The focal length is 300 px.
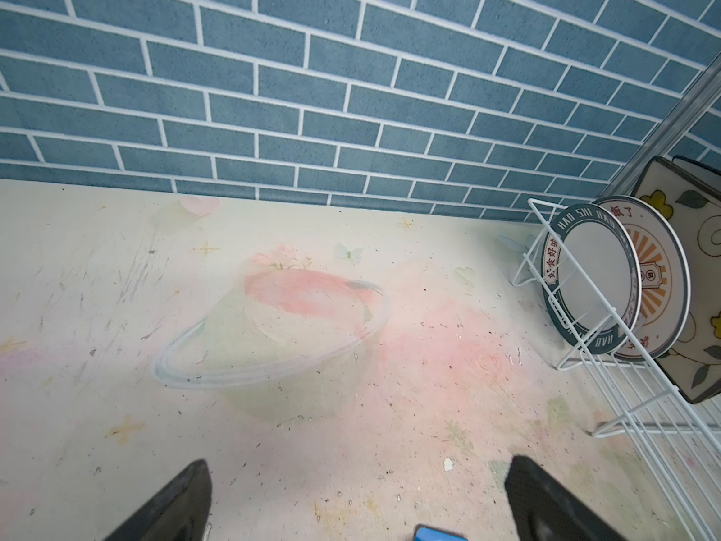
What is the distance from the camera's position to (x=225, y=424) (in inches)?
10.24

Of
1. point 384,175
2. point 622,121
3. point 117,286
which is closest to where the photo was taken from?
point 117,286

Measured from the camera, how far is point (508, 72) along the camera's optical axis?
0.49 metres

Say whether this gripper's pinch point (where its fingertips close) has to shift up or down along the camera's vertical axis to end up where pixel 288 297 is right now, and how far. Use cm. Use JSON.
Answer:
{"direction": "up", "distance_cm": 2.5}

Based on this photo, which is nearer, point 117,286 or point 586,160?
point 117,286

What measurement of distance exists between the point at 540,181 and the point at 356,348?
55.0 centimetres

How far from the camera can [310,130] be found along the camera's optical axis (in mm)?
478

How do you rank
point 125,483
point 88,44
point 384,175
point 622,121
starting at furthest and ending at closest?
point 622,121
point 384,175
point 88,44
point 125,483

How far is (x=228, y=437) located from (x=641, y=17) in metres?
0.75

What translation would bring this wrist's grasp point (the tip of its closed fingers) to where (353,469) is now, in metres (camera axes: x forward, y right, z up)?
(0.169, -0.004, -0.108)

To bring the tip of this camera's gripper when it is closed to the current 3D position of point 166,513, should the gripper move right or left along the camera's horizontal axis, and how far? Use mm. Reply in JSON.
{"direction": "left", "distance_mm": 44}

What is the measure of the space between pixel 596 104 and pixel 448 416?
1.909 feet

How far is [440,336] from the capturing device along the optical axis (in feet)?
1.28

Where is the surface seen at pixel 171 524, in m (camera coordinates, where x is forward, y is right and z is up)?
(0.065, -0.044, -0.055)

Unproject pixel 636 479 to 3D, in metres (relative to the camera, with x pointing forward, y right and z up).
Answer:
(0.316, 0.302, -0.212)

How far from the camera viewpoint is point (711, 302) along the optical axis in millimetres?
334

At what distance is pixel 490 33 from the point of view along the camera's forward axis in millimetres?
448

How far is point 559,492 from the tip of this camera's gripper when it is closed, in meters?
0.06

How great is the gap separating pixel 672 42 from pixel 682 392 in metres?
0.51

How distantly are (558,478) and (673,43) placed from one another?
65.4cm

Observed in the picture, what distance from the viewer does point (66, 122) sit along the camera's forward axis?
40.3 centimetres

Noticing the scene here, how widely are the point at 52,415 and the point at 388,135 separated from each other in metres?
0.51

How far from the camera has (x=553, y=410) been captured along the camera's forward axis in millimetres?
352

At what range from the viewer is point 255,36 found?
1.288ft

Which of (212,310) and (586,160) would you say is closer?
(212,310)

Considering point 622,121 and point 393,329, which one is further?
point 622,121

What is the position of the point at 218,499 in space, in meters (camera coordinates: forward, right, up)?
(0.222, -0.111, -0.166)
